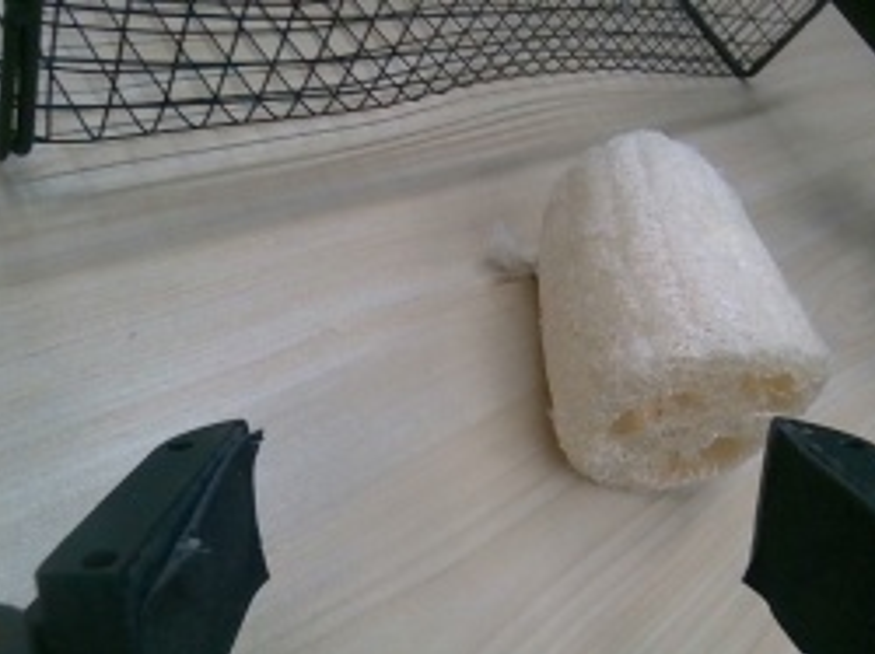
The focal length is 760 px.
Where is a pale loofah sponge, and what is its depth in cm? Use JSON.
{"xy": [684, 351], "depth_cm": 16.3}
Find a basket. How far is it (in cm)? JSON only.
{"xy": [71, 71], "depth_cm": 19.0}
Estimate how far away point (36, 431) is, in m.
0.148
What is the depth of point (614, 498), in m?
0.213
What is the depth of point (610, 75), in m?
0.326
